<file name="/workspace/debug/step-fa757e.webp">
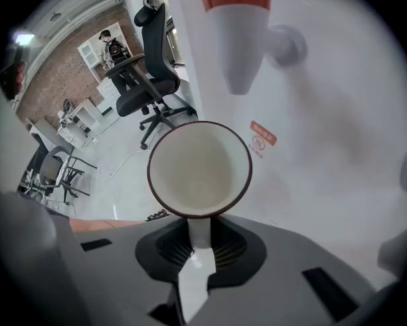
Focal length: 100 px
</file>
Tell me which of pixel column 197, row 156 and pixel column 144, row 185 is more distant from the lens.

pixel column 144, row 185

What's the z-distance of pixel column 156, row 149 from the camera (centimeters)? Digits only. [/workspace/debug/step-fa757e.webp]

8.9

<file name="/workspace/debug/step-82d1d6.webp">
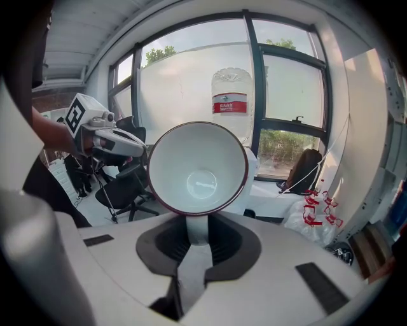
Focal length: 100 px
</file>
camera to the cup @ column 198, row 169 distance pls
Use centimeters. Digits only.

10.5

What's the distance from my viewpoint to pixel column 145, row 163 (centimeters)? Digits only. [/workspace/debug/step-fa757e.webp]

86.8

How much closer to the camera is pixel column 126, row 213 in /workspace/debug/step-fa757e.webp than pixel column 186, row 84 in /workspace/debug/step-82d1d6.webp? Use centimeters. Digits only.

31.9

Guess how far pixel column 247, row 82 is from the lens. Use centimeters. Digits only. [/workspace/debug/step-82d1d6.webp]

39.2

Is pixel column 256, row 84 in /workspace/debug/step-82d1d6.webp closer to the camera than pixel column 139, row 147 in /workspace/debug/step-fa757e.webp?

Yes.

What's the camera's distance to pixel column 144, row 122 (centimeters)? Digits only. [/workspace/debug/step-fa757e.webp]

106.3

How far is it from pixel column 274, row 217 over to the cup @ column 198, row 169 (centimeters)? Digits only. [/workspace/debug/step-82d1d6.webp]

128.9

